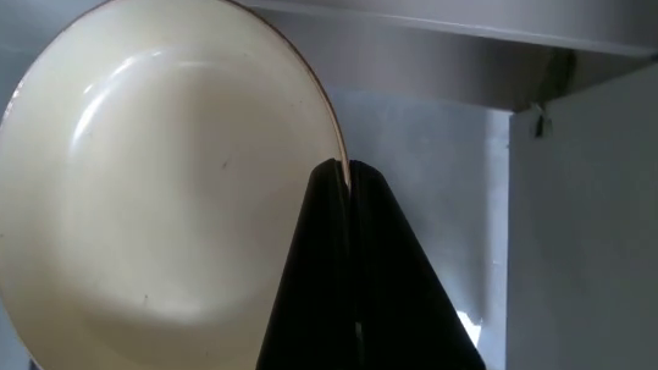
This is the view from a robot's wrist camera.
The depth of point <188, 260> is 0.170 m.
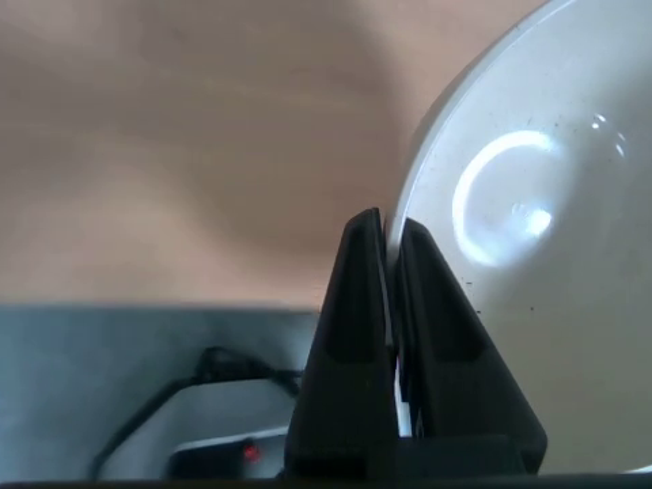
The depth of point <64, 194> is 0.211 m.
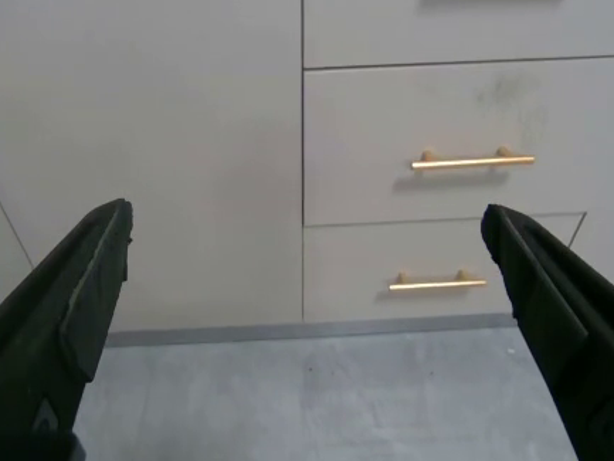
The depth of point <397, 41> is 0.477 m.
